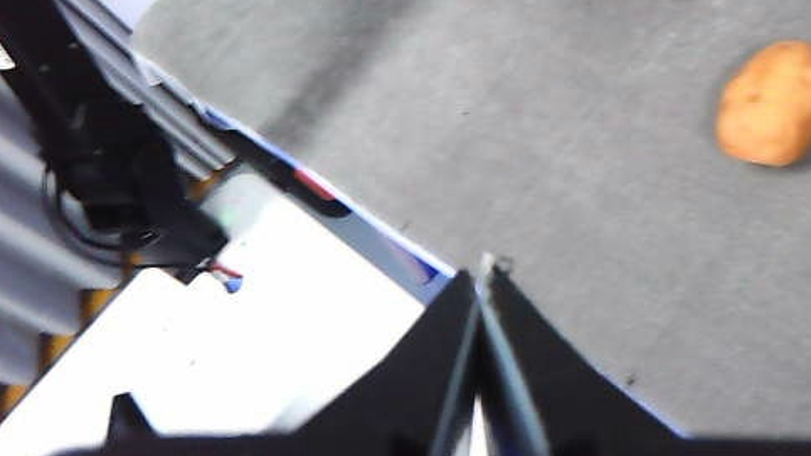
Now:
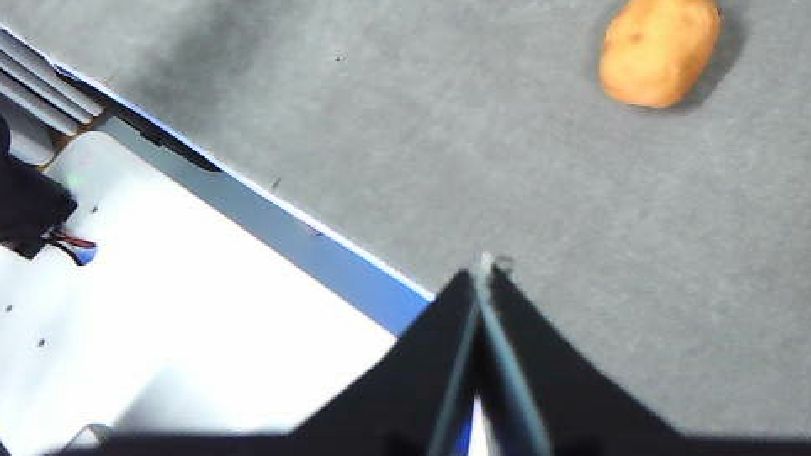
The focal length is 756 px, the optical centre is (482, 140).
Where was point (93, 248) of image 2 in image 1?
[241, 279]
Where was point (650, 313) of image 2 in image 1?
[764, 366]
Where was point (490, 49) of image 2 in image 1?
[608, 107]
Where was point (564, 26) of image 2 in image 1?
[681, 86]
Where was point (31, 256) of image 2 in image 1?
[187, 282]
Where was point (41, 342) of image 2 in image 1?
[193, 360]
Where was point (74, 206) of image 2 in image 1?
[227, 240]
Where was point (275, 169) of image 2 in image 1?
[405, 212]
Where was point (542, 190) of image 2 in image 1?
[657, 242]
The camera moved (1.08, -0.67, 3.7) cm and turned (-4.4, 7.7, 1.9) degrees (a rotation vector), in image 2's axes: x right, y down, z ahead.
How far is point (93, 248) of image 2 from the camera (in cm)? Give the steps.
In image 1: (241, 279)
Lens distortion: small
With the camera's turn undone = (241, 279) rotated by (4.4, -7.7, -1.9) degrees = (131, 235)
Disparity in x = 131 - 93 = 38 px
Pixels from centre = 131 - 482 = -351 px
Depth = (focal length * move right - pixels from centre * move ahead) / disparity = (756 * 1.08 - (-351) * 3.7) / 38 = (816.48 - (-1298.7)) / 38 = 2115.18 / 38 = 55.7 cm
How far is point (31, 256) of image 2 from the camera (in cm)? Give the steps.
In image 1: (187, 282)
Lens distortion: small
With the camera's turn undone = (187, 282) rotated by (4.4, -7.7, -1.9) degrees = (72, 242)
Disparity in x = 72 - 31 = 41 px
Pixels from centre = 72 - 482 = -410 px
Depth = (focal length * move right - pixels from centre * move ahead) / disparity = (756 * 1.08 - (-410) * 3.7) / 41 = (816.48 - (-1517)) / 41 = 2333.48 / 41 = 56.9 cm
